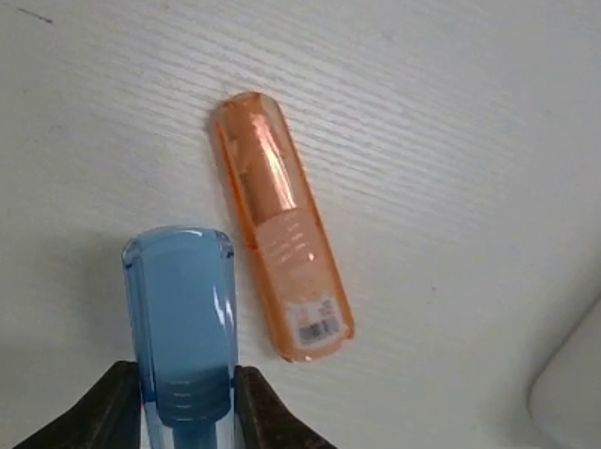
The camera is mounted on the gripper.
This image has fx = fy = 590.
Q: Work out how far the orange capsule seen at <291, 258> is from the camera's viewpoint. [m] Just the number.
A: 0.179
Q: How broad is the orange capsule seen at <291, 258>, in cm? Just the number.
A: 2.4
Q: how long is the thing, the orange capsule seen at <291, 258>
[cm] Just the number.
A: 8.4
